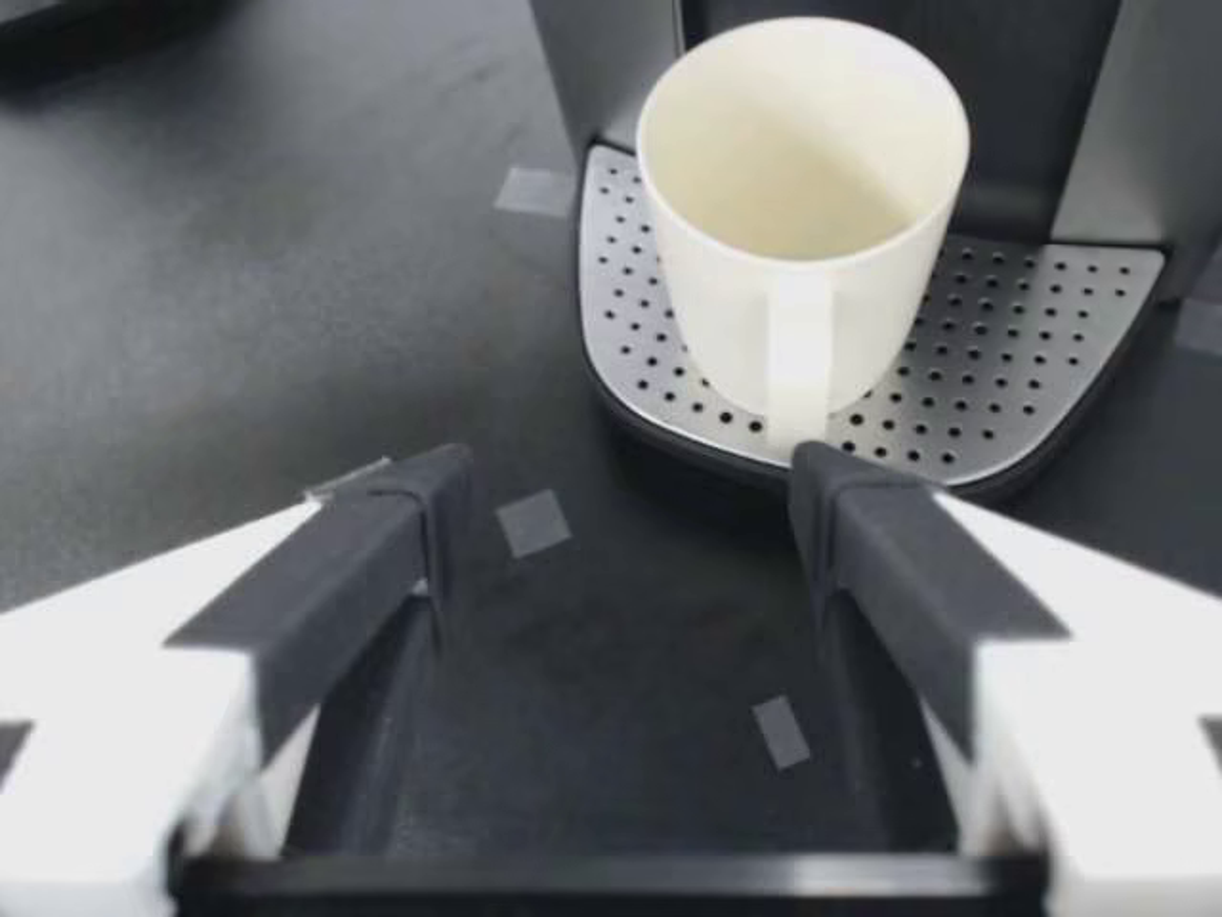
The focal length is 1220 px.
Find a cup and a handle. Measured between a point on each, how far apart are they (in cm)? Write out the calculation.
Cup: at (804, 144), depth ≈ 33.9 cm
Handle: at (799, 300), depth ≈ 28.3 cm
Difference in the image plane ≈ 5.3 cm
Depth difference = 33.9 - 28.3 = 5.6 cm
Straight-line distance = √(difference in the image plane² + depth difference²) = √(5.3² + 5.6²) = 7.7 cm
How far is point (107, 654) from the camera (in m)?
0.070
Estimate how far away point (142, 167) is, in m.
0.468
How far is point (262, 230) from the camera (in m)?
0.447
